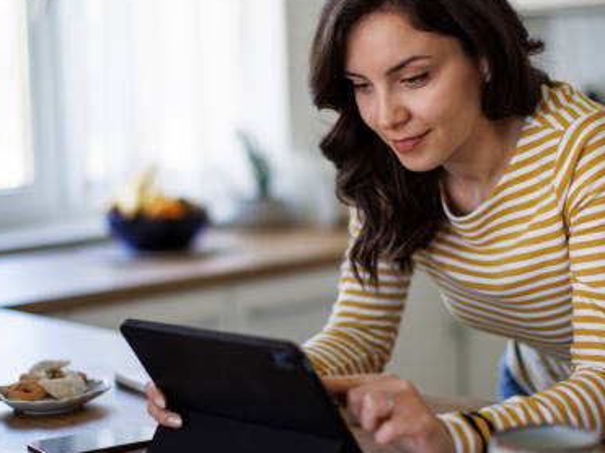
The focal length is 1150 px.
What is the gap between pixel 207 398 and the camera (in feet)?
4.09

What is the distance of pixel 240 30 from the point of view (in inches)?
149

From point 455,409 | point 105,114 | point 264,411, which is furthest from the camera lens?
point 105,114

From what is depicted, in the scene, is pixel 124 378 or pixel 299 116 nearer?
pixel 124 378

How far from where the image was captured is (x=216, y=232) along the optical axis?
3780 mm

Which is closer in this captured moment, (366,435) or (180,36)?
(366,435)

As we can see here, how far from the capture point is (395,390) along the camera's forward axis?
1.18 m

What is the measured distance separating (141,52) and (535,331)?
2.31 m

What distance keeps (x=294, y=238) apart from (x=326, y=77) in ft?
6.92

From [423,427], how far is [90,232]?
2.54m

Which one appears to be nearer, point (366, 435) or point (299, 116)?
point (366, 435)

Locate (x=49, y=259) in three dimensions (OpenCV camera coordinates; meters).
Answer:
(-0.70, 0.09, 3.21)

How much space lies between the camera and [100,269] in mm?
3029

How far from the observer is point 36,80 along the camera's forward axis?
3589 mm

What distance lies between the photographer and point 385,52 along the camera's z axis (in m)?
1.36

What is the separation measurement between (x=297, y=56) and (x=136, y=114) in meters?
0.57

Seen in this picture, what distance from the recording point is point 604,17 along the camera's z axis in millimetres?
3627

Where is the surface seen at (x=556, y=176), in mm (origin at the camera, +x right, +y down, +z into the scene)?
(306, -60, 1381)

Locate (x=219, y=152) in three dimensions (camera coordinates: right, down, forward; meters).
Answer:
(-0.28, -0.25, 3.85)

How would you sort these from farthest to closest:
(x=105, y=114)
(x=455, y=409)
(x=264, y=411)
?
(x=105, y=114) → (x=455, y=409) → (x=264, y=411)

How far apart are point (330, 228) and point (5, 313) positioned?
1723 mm

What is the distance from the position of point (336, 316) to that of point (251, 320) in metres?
1.46

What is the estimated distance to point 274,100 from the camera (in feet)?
12.4
